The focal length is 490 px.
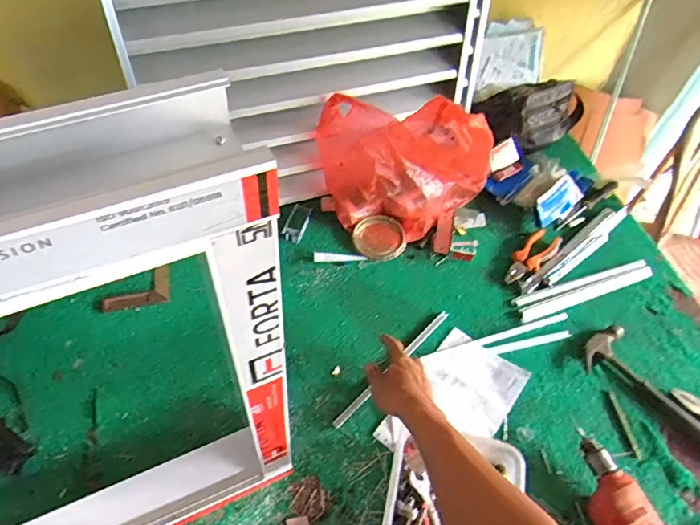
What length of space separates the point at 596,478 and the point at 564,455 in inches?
1.79

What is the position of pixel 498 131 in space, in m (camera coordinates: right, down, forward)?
(0.328, -0.293, 1.127)

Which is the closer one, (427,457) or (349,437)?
(427,457)

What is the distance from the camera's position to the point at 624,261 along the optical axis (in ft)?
3.497

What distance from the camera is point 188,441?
688 millimetres

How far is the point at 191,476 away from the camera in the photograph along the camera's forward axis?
2.114 feet

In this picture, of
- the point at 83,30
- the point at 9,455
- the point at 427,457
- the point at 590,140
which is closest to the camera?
the point at 427,457

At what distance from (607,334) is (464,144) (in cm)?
39.3

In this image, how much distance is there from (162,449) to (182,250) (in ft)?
1.840

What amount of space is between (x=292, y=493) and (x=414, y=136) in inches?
22.26

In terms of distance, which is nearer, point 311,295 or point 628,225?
point 311,295

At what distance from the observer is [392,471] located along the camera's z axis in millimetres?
681

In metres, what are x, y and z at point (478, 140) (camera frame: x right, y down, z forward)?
(0.204, -0.197, 0.809)

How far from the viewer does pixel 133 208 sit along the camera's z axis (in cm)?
19.7

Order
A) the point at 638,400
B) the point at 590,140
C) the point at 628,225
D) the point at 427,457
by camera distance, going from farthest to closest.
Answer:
the point at 590,140 → the point at 628,225 → the point at 638,400 → the point at 427,457

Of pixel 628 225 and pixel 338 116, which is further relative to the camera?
pixel 628 225

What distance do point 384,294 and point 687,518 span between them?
0.520 meters

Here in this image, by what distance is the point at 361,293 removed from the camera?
2.861ft

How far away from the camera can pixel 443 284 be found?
2.978ft

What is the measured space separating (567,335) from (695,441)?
0.218 m

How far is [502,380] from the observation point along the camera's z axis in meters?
0.799

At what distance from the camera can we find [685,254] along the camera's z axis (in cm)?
131.0

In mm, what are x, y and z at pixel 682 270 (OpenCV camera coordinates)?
(849, 19, 1334)
